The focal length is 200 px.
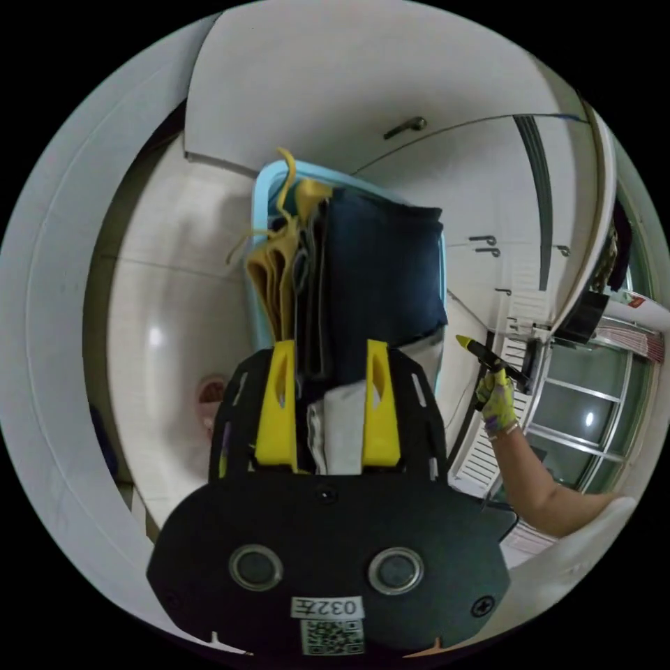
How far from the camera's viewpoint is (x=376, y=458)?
62 mm

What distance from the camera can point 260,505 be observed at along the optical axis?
0.042 metres

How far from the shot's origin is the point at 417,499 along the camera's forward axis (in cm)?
4.4

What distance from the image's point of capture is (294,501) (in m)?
0.044

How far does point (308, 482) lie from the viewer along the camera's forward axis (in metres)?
0.049

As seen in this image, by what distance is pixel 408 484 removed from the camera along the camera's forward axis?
0.048 metres
